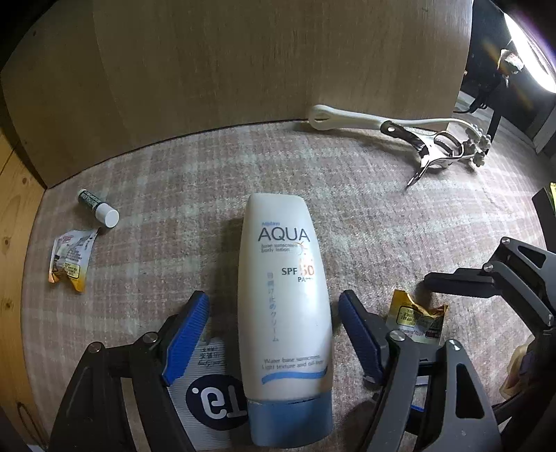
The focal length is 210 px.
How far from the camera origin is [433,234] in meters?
0.137

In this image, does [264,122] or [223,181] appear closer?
[223,181]

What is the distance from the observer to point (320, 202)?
0.480ft

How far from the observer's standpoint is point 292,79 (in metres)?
0.148

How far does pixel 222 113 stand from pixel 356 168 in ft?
0.413

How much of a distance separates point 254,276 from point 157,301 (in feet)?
0.232

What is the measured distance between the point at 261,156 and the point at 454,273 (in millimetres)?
167

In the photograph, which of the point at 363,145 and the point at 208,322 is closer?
the point at 208,322

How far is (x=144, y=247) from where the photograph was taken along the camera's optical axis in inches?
5.18

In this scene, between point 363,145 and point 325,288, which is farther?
point 363,145

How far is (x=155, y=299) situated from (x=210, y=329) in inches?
1.66

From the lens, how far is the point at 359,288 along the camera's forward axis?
0.123m

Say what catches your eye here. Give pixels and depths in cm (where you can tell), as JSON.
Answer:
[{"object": "white massager handle", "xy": [348, 118], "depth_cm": 16.2}, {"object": "white AQUA sunscreen tube", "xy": [283, 313], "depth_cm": 9.2}, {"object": "wooden panel", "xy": [261, 59], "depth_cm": 12.9}, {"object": "flat silver pouch", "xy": [205, 393], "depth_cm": 8.8}, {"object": "small crumpled sachet", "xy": [70, 259]}, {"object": "lip balm stick", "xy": [99, 209], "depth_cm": 12.9}]

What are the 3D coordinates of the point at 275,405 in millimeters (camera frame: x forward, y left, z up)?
(72, 0, -74)

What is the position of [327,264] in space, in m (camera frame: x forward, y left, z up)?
(0.128, -0.032, -0.017)

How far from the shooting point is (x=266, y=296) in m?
0.095

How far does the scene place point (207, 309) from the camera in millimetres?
112

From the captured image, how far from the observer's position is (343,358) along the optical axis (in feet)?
0.344
